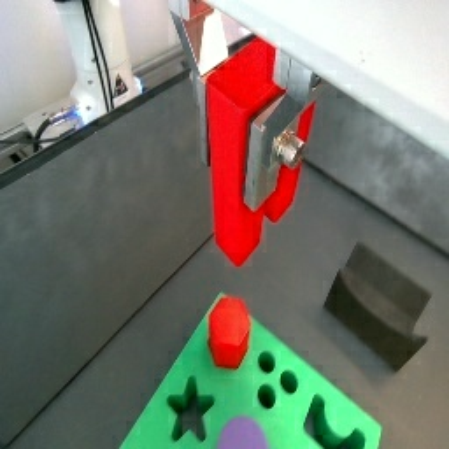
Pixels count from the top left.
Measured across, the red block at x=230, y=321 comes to 0.04 m.
